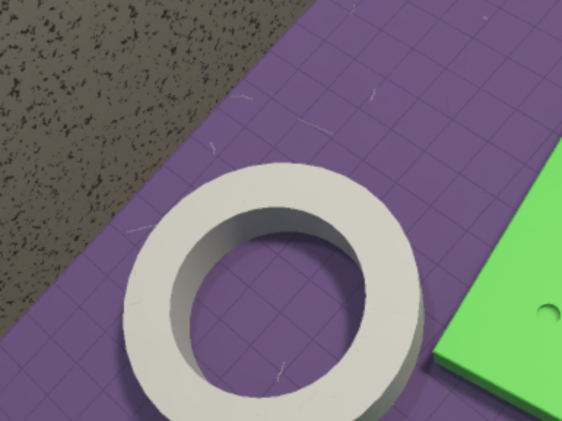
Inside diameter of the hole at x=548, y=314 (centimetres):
0.8
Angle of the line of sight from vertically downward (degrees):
29
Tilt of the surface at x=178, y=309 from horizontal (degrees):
90
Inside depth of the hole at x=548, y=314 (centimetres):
0.3
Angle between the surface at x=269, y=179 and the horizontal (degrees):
0
